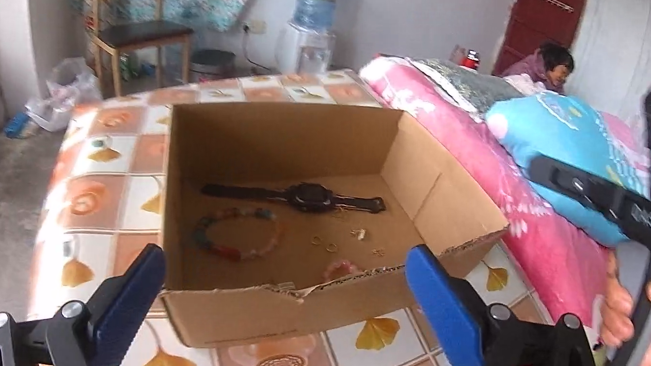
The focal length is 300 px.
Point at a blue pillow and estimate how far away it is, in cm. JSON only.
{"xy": [517, 117], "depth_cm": 42.0}
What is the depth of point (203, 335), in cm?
17.5
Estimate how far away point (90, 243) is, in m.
0.25
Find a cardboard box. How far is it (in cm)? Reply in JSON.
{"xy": [361, 152], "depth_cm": 37.5}
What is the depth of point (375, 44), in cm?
197.5
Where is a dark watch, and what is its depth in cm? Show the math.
Location: (310, 198)
Endpoints: (201, 189), (384, 203)
Span in the image = √((384 − 201)² + (203 − 189)²) = 184 px
True span ≈ 22.3 cm
Depth = focal length × true span / span in the image = 300 × 22.3 / 184 = 36.4 cm
